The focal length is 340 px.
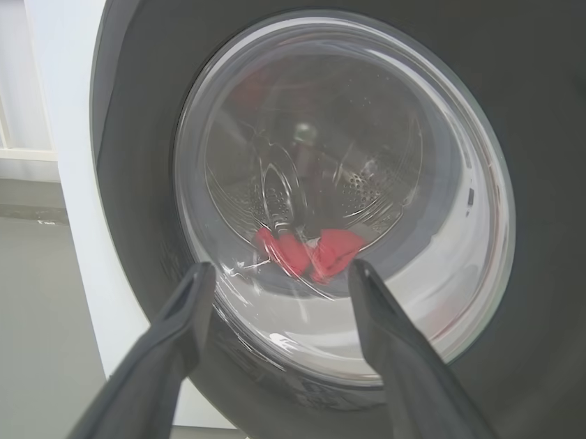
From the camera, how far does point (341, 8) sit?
0.30 meters

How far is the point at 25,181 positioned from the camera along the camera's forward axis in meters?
1.36

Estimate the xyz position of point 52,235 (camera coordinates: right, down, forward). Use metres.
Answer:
(-0.860, 0.056, 1.173)

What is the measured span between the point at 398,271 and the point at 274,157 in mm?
215

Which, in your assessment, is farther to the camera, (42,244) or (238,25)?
(42,244)

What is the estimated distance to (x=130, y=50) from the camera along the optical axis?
0.31 m

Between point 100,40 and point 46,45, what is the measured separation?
0.236ft

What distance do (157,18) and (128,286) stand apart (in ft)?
1.05

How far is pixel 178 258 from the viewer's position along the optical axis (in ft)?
1.34

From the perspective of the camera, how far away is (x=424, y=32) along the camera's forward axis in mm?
313

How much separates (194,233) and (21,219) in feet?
3.99

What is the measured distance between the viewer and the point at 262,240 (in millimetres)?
490

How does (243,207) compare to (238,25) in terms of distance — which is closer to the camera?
(238,25)

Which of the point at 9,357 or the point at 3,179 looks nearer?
the point at 9,357

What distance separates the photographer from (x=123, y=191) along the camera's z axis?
36.5cm

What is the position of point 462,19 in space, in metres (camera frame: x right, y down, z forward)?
(0.144, -0.171, 0.301)

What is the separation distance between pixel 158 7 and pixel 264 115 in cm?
15.2

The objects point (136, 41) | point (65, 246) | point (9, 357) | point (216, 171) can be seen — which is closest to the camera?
point (136, 41)

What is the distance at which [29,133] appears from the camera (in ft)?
4.04

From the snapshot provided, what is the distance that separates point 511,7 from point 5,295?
1177 millimetres

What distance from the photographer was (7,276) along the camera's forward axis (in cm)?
93.4

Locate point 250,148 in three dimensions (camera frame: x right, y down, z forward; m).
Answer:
(-0.054, -0.087, 0.431)

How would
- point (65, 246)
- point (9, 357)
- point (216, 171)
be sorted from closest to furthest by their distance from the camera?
point (216, 171) < point (9, 357) < point (65, 246)
